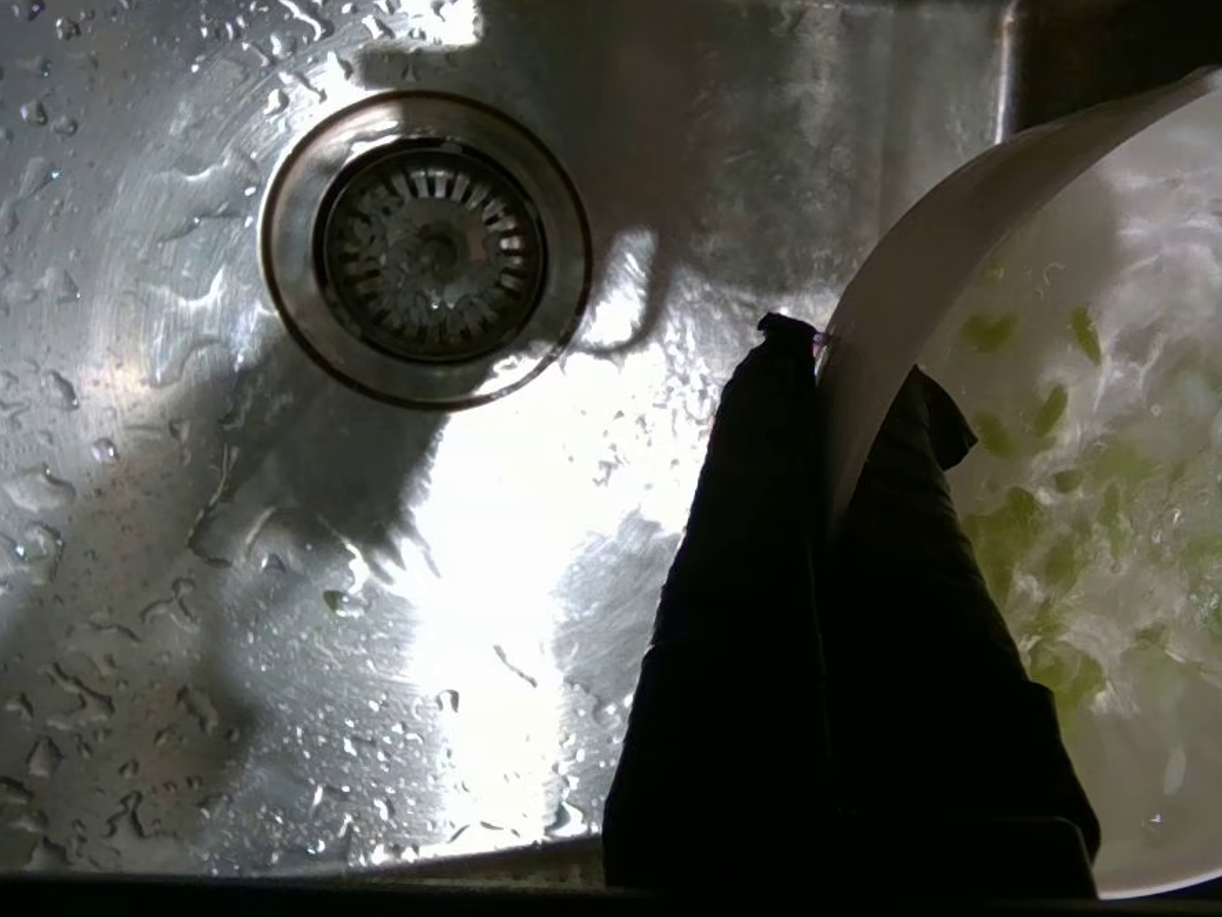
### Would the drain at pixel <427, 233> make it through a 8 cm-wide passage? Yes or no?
no

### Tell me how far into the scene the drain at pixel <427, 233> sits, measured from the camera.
325 mm

